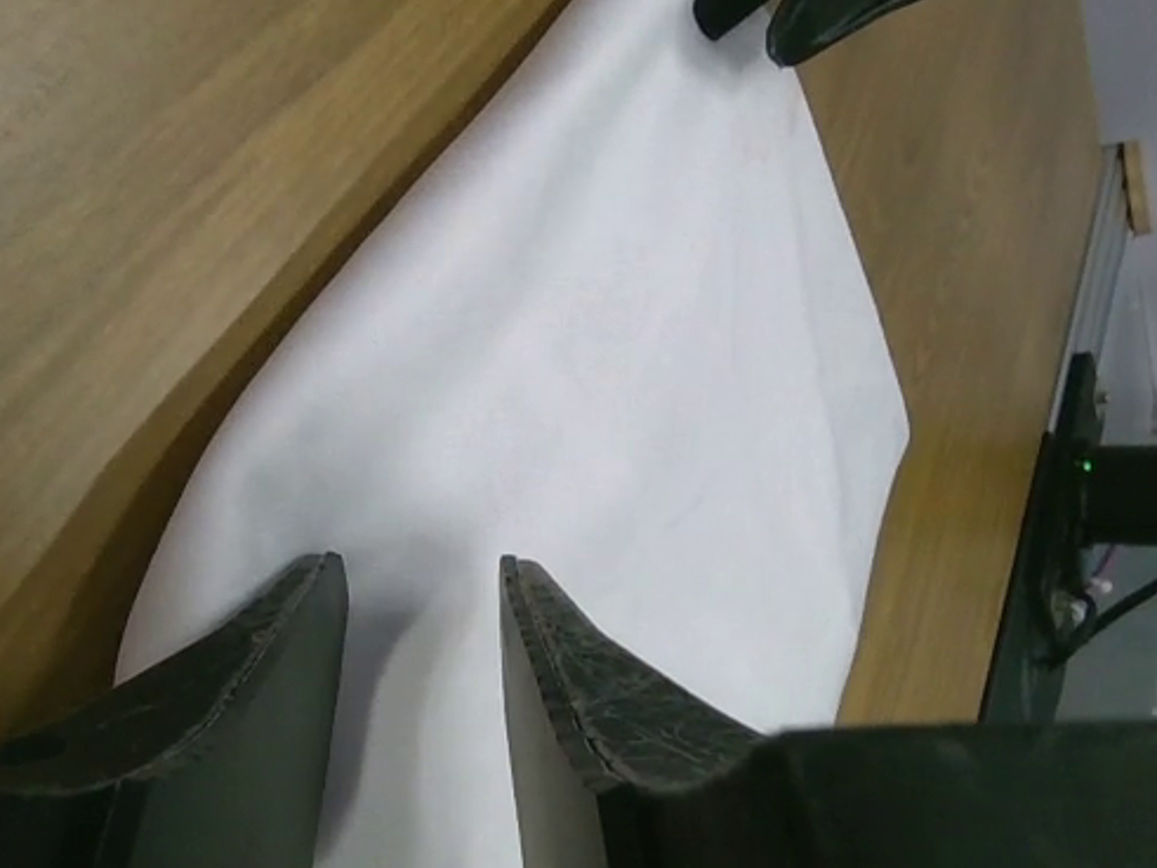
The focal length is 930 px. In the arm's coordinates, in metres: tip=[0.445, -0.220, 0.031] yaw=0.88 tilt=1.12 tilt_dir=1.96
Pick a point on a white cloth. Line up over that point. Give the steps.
White cloth: at (599, 359)
Where the gripper would land: (357, 568)
Error right in the image: about 0.070 m
Error up in the image: about 0.044 m
Image right, in the arm's axes = (cos(yaw), sin(yaw)) = (cos(0.88), sin(0.88)) = (0.637, 0.771)
Image up, in the arm's axes = (-sin(yaw), cos(yaw)) = (-0.771, 0.637)
Move = error right * image right + error up * image up = 0.070 * (0.637, 0.771) + 0.044 * (-0.771, 0.637) = (0.011, 0.082) m
Target = tip + move = (0.445, -0.220) + (0.011, 0.082) = (0.456, -0.138) m
Length of the move = sqrt(0.011^2 + 0.082^2) = 0.083 m
Lined up before moving (within 0.02 m)? 0.083 >= 0.02, so no
